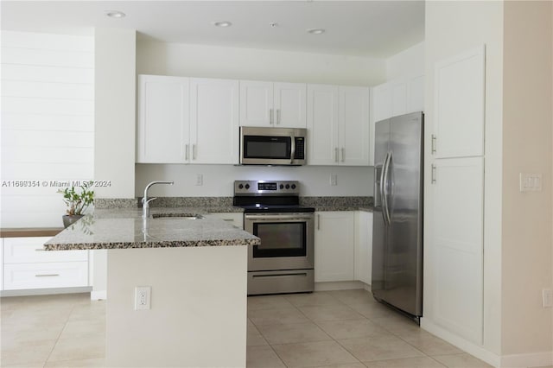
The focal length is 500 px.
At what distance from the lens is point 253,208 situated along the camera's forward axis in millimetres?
4906

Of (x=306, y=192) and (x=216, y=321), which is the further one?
(x=306, y=192)

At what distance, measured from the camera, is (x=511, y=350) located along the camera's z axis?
3057 mm

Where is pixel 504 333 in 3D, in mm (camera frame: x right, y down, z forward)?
(1391, 916, 3043)

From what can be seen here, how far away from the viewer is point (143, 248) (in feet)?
7.82

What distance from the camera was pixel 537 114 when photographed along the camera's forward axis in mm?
3121

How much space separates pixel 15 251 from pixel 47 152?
102cm

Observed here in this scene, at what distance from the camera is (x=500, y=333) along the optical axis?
3041 mm

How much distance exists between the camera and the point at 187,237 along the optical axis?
2.44 meters

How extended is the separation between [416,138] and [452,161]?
1.51ft

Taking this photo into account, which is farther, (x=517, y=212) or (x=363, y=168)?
(x=363, y=168)

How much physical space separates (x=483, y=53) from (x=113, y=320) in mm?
2721

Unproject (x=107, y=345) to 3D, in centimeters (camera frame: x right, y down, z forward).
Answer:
(-87, 83, 256)

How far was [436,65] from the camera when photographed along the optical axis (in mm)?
3686

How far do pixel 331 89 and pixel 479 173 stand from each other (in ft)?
7.87

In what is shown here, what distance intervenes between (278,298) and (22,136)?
9.82 feet

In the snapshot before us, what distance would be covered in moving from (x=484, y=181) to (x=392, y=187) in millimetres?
1051

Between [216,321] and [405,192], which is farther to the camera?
[405,192]

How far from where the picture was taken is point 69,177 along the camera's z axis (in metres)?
5.04

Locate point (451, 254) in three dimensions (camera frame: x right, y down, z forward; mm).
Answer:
(1227, 494, 3494)

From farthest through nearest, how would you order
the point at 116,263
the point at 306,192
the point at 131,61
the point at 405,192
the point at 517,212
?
the point at 306,192 > the point at 131,61 > the point at 405,192 > the point at 517,212 > the point at 116,263

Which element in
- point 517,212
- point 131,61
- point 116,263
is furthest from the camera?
point 131,61

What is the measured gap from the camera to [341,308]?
14.7 ft
